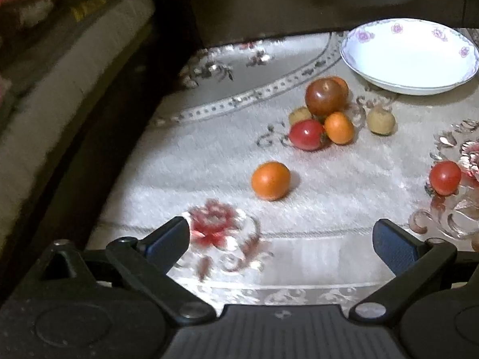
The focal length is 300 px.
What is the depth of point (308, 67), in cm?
39.7
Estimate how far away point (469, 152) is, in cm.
24.7
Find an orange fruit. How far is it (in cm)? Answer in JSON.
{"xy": [271, 178], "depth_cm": 24.1}
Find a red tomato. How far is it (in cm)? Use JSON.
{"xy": [445, 176], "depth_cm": 21.3}
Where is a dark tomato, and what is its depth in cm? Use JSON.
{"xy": [324, 96], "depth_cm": 28.1}
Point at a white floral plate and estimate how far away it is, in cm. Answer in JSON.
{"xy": [412, 56], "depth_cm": 36.1}
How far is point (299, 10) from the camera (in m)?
0.42
